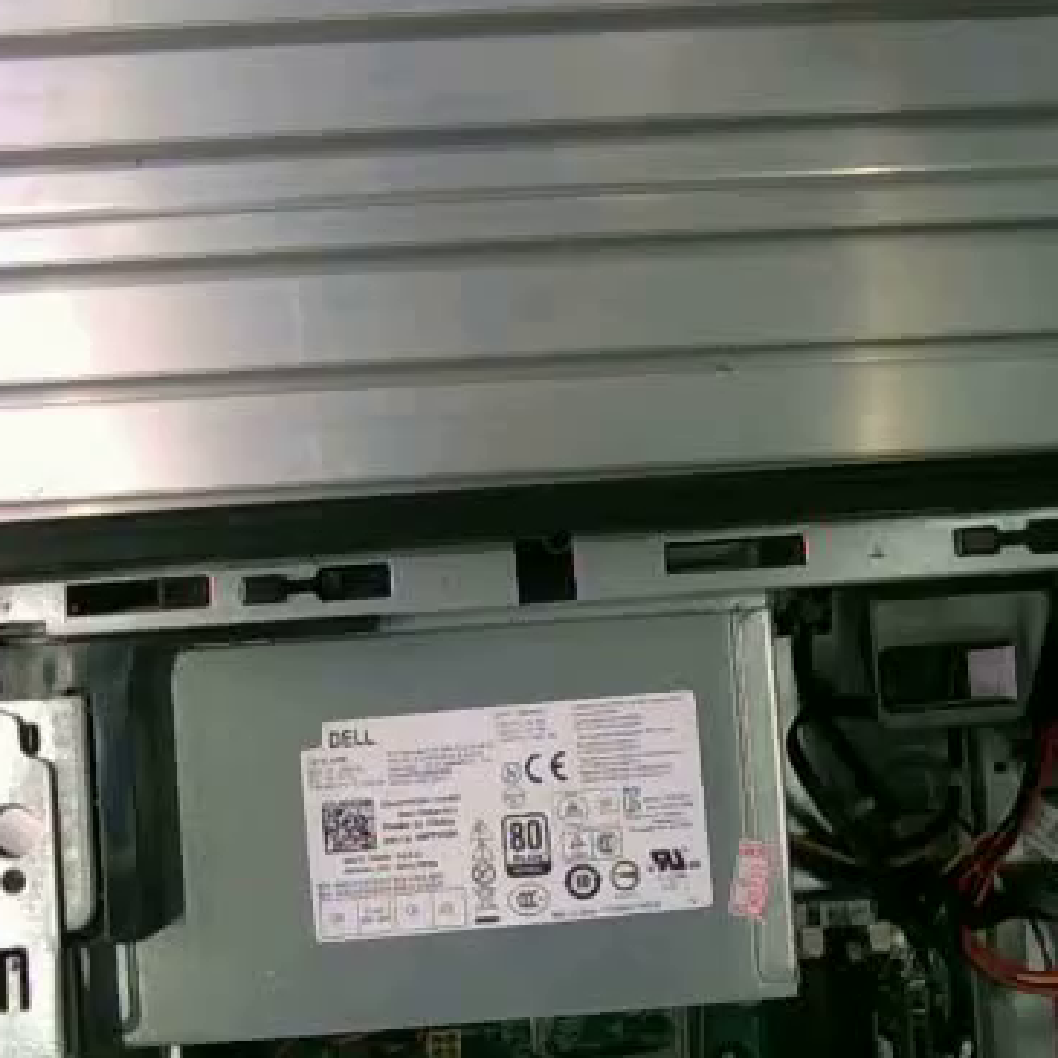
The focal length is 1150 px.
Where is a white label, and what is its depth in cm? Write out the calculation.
Location: (517, 813)
Endpoints: (309, 834), (702, 800)
Span in pixels = sqrt((702 - 309)^2 + (834 - 800)^2) = 394 px
True span ≈ 7.7 cm
Distance from the camera = focal length * true span / span in pixels = 1150 * 7.7 / 394 = 22.5 cm
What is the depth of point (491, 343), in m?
0.386
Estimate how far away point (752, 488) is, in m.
0.214
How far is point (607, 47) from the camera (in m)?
0.390
